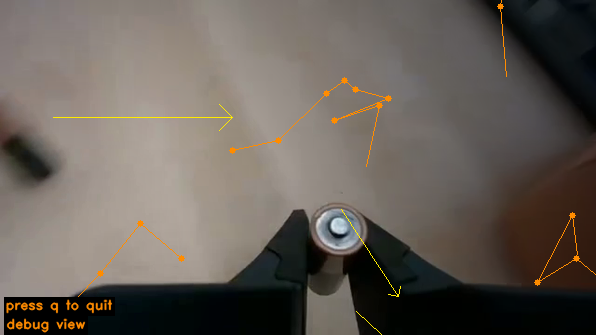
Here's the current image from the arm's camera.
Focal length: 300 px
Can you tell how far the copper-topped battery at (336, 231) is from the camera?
8.2 centimetres

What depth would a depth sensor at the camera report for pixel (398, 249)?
7.4 centimetres

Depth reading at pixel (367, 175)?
18.5 centimetres

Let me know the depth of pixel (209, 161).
15.8 centimetres

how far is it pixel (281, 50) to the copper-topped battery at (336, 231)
16.3 centimetres

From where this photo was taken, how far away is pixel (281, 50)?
20.9 centimetres

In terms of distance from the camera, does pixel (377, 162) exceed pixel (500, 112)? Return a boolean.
false

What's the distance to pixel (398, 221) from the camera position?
17.8 centimetres

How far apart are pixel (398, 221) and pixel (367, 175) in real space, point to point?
3.2 centimetres

